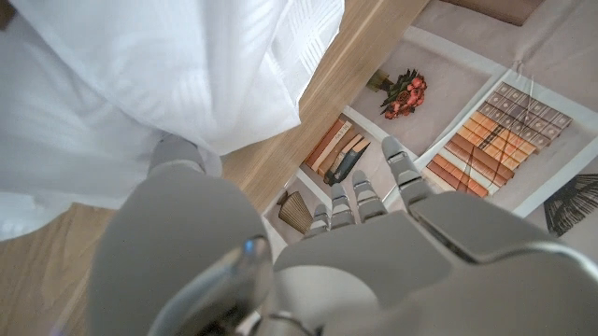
(1) So how far away from us is the surface at (x=522, y=73) in this picture, in millimeters? A rough figure will do.
Solution: Around 342 millimetres.
(2) How far is the surface at (x=540, y=218) from where the picture was taken, in millimeters? A rough figure will do.
Solution: Around 328 millimetres.
(3) What is the distance between the camera and the surface at (x=400, y=31), in millimeters? A rough figure will do.
Solution: Around 403 millimetres.
(4) What is the range offset of the surface at (x=487, y=30) behind the surface at (x=47, y=268), in millimeters? A rough figure will do.
Solution: Around 189 millimetres.
(5) Along the viewing direction, how far away is the surface at (x=78, y=313), in millimeters? A rough figure will do.
Solution: Around 249 millimetres.
